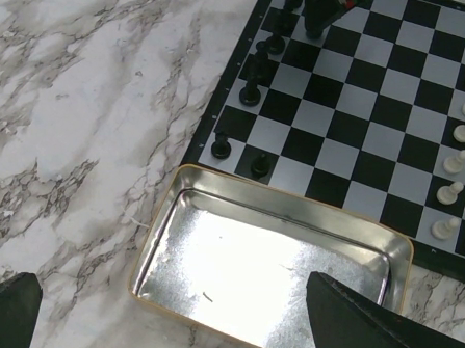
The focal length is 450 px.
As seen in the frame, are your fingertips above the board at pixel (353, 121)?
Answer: No.
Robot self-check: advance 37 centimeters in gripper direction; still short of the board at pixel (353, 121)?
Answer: No.
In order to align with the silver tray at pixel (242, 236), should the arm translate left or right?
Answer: right
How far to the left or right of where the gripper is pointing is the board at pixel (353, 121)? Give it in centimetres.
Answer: 15.3 right
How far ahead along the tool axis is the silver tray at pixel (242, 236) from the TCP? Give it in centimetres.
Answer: 15.9
